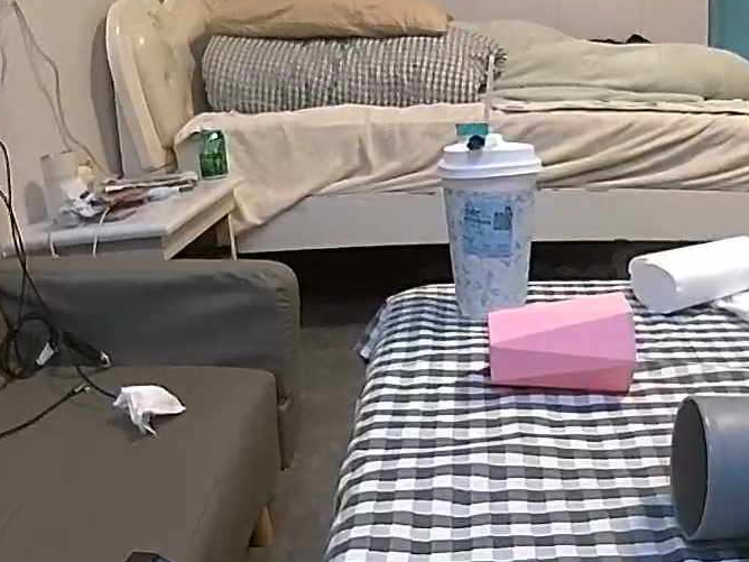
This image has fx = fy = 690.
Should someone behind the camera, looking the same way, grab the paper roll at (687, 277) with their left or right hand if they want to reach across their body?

left

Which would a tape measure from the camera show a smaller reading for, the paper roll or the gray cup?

the gray cup

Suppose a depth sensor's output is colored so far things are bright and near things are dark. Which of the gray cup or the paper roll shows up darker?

the gray cup

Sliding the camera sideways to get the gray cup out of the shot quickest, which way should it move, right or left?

left

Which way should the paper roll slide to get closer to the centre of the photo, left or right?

left

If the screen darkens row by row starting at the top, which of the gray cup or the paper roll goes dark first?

the paper roll

